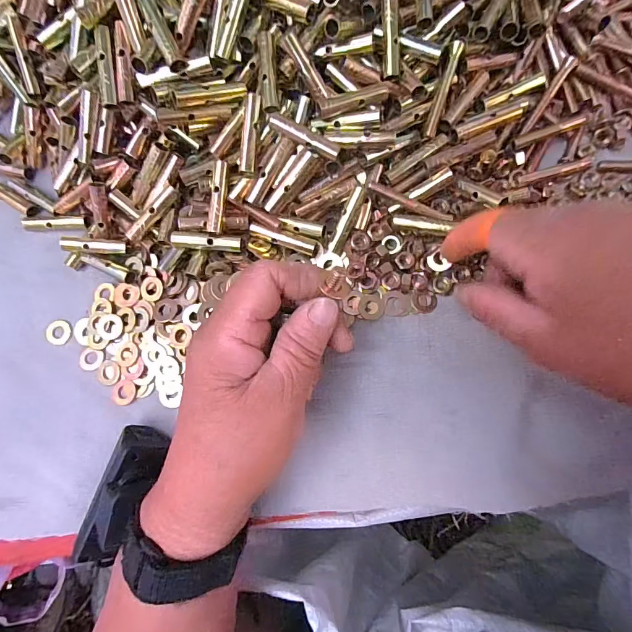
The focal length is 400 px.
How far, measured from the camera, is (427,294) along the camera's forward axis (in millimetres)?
253

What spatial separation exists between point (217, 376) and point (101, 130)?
187 millimetres

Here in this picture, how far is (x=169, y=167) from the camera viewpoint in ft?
0.812

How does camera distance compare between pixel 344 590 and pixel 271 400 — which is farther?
pixel 344 590

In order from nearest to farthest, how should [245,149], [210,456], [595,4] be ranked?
[210,456] < [245,149] < [595,4]

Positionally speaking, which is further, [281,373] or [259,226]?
[259,226]

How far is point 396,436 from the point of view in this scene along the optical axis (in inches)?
9.29

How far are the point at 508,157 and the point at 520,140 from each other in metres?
0.011

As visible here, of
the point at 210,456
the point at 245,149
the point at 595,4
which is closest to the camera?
the point at 210,456

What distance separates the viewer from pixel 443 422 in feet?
0.775

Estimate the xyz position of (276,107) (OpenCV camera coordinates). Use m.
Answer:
(-0.023, -0.120, 0.228)

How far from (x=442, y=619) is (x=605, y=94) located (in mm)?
366

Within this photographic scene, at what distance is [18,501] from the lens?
0.790ft

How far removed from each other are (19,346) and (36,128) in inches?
5.92

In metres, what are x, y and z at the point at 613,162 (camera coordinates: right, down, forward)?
(0.193, -0.100, 0.257)

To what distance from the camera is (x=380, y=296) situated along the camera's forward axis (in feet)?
0.836

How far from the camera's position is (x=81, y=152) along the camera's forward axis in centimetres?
25.2

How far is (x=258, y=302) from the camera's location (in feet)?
0.586

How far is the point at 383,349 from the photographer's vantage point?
0.248 m

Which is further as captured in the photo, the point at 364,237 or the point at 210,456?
the point at 364,237

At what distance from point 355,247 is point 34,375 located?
22.6 centimetres

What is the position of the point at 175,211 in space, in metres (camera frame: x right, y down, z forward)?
(-0.092, -0.068, 0.259)

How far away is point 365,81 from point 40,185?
0.240 meters
